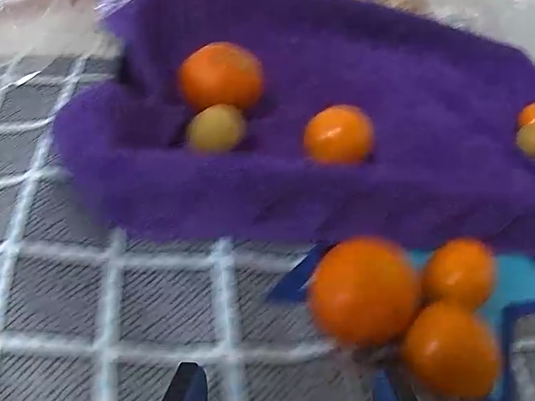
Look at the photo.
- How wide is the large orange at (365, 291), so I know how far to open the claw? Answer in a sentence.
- The width across the large orange at (365, 291) works out to 38 mm.
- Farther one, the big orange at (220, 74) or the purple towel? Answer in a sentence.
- Of the big orange at (220, 74) and the purple towel, the more remote from the camera is the purple towel.
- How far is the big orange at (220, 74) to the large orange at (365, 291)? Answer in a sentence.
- The estimated distance from the large orange at (365, 291) to the big orange at (220, 74) is 123 mm.
